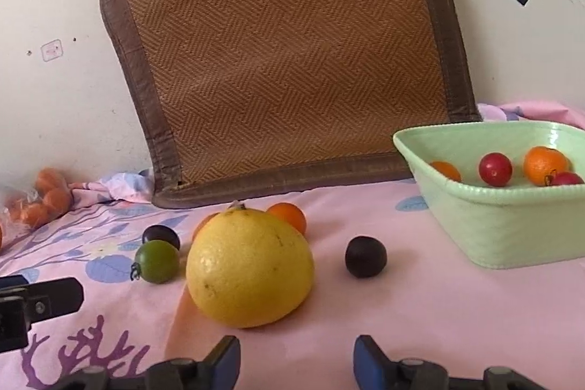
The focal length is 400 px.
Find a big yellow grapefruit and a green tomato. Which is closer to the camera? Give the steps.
Big yellow grapefruit: pixel (249, 268), depth ≈ 17.6 cm
Green tomato: pixel (155, 261), depth ≈ 24.6 cm
Compare the depths: 17.6 < 24.6
Closer to the camera: big yellow grapefruit
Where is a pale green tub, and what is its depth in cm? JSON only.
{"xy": [541, 222], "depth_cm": 18.1}
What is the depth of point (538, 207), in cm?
17.4
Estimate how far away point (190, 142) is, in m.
0.46
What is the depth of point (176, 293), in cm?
24.0
